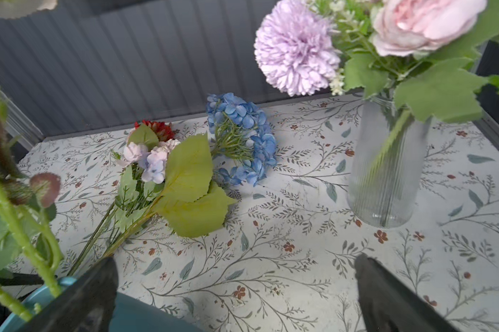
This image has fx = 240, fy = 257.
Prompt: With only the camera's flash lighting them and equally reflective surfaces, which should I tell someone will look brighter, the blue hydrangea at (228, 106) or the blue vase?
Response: the blue vase

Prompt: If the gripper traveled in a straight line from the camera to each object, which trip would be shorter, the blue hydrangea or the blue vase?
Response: the blue vase

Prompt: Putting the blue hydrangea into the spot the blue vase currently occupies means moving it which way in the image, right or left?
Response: left

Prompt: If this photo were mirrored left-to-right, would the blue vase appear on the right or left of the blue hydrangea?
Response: right

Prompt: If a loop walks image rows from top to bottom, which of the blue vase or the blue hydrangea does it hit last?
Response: the blue vase

